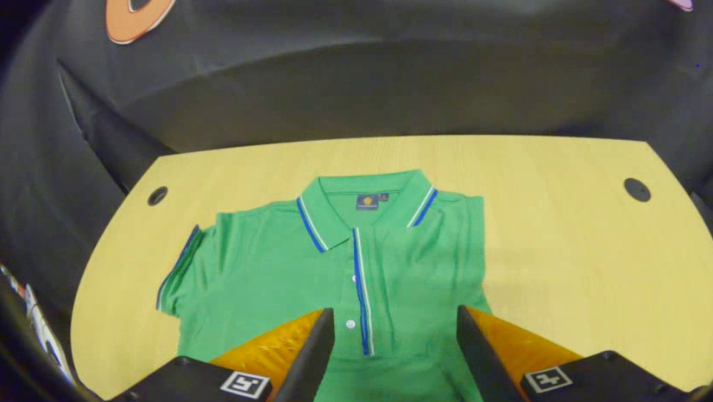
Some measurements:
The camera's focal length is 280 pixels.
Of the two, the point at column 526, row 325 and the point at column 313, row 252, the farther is the point at column 313, row 252.
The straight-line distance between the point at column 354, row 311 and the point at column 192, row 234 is 250 mm.
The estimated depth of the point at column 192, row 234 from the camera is 335 mm.
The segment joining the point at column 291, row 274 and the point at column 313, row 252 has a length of 38 mm.
